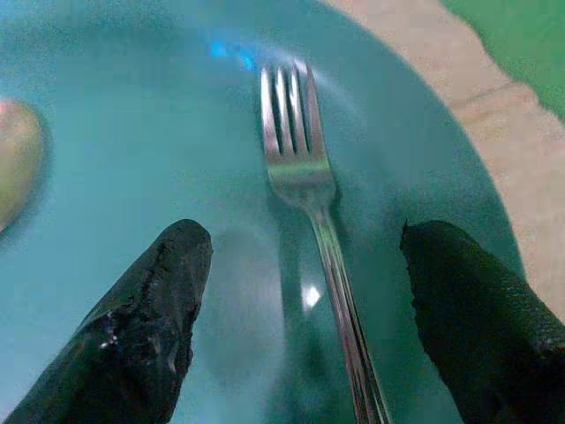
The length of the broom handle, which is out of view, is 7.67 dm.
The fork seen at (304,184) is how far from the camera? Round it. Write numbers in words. Thirteen centimetres.
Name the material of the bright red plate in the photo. The plate is teal, not red; its material is unclear.
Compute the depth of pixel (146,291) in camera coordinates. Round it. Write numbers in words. Seven centimetres.
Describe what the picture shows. A metal fork lies on a teal plate between two dark gripper fingers, with a rounded pale object at the left edge and a beige and green background at the upper right.
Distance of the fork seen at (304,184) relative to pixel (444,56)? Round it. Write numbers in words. Thirteen centimetres.
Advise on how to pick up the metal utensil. Close the gripper's fingers on the narrow handle and lift gently, keeping clear of the pointed end.
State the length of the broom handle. 7.67 dm
